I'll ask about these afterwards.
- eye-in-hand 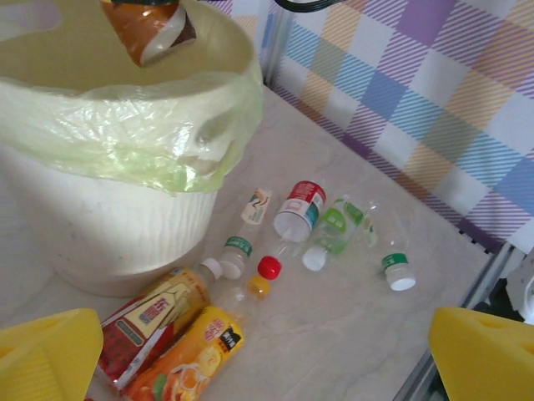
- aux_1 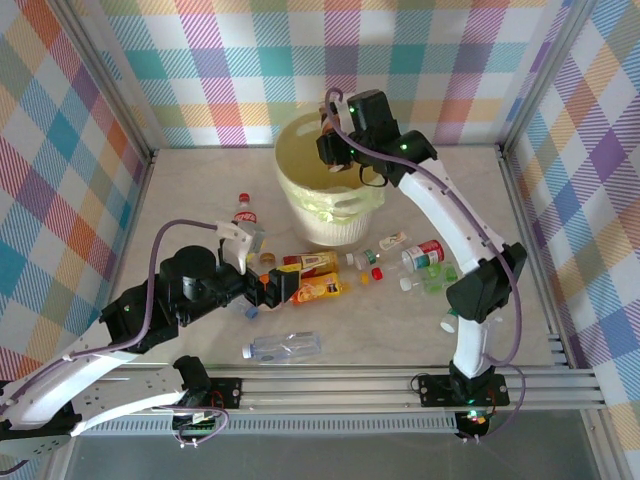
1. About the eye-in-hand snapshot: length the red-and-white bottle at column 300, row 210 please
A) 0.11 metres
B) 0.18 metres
A
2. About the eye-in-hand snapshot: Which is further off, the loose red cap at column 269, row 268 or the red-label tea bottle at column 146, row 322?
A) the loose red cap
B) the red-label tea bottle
A
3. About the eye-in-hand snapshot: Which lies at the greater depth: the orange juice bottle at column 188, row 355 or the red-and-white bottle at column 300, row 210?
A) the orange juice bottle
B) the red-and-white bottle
B
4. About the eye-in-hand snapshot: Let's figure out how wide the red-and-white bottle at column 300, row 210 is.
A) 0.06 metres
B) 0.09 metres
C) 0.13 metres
A
